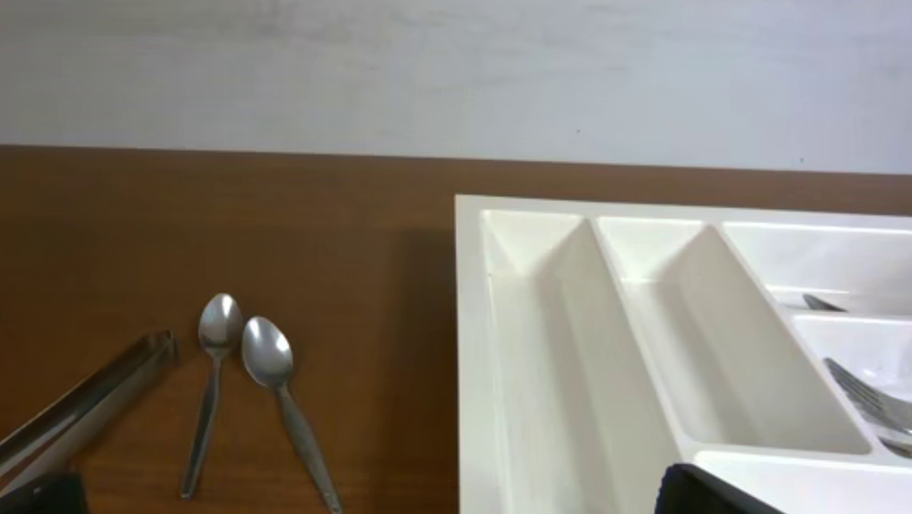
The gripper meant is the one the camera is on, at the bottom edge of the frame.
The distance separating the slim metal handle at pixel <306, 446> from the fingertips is 22.6 centimeters.
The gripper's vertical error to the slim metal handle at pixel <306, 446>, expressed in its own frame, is 13.9 centimeters down.
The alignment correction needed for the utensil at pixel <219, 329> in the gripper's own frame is 9.8 centimeters left and 11.7 centimeters down.
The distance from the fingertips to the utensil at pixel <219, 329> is 29.7 centimeters.
